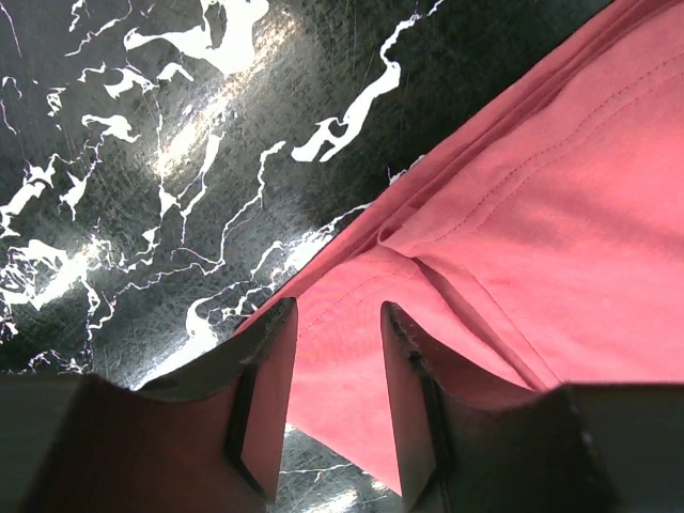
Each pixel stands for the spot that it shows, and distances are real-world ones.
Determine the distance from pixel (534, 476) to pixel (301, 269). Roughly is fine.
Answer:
6 inches
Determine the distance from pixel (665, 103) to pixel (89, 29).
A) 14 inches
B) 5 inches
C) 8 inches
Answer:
C) 8 inches
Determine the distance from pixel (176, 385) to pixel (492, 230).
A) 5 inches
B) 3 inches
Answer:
A) 5 inches
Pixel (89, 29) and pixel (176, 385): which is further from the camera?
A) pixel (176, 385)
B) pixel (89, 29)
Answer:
B) pixel (89, 29)
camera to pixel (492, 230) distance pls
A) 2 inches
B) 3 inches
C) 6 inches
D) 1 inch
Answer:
C) 6 inches
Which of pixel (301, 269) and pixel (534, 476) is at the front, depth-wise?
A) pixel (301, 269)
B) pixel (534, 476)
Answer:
B) pixel (534, 476)
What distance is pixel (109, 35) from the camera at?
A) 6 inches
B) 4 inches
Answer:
A) 6 inches
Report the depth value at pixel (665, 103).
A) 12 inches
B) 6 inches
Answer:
B) 6 inches
